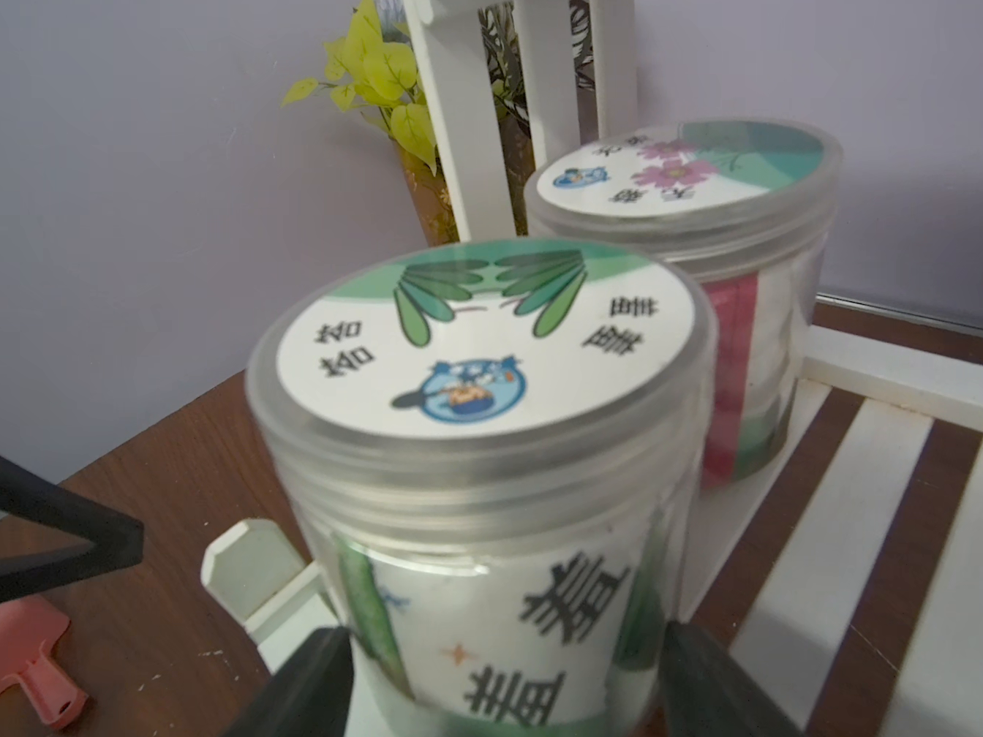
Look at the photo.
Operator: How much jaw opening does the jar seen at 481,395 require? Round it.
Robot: 3 inches
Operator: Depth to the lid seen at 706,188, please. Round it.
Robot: 5 inches
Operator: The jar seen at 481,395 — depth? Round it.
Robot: 3 inches
